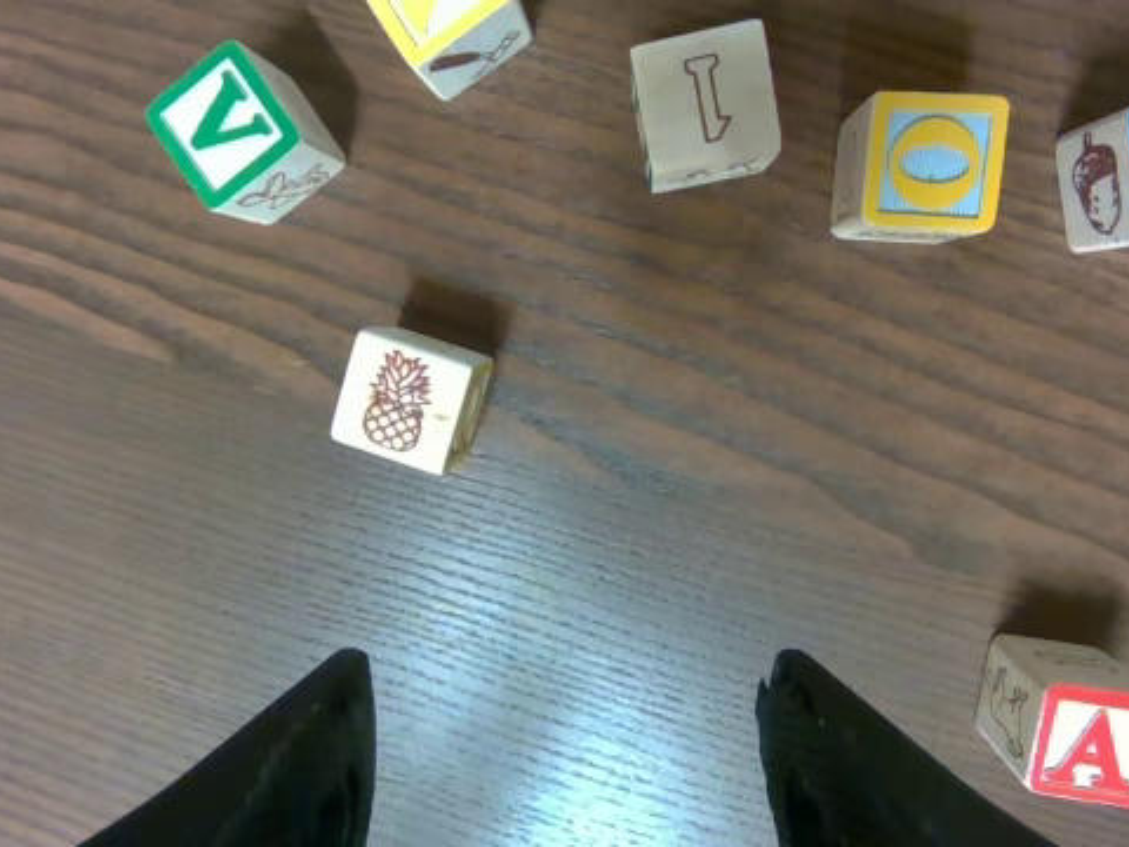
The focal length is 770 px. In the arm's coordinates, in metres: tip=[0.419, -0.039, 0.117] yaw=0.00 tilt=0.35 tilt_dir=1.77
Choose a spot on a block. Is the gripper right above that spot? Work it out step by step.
Block: at (704, 81)
Spot straight below the gripper: (589, 493)
Gap right in the image ≈ 0.026 m
Gap up in the image ≈ 0.102 m
Image right, in the arm's axes = (cos(yaw), sin(yaw)) = (cos(0.00), sin(0.00)) = (1.000, 0.000)
Image up, in the arm's axes = (-sin(yaw), cos(yaw)) = (0.000, 1.000)
Move = gap right × image right + gap up × image up = 0.026 × (1.000, 0.000) + 0.102 × (0.000, 1.000) = (0.026, 0.102) m
New position = tip + move = (0.419, -0.039) + (0.026, 0.102) = (0.445, 0.063) m
Length of the move = √(0.026² + 0.102²) = 0.105 m
Lined up (within 0.02 m)? 0.105 ≥ 0.02, so no
